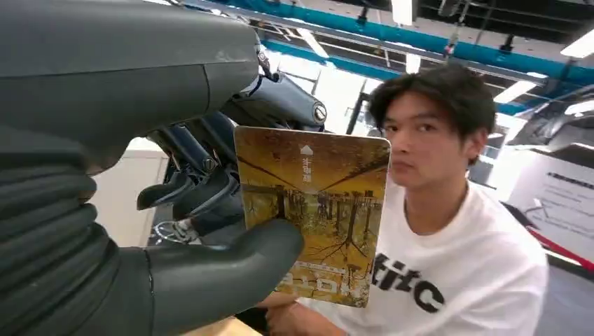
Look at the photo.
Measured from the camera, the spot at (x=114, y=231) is 54.9 centimetres away.
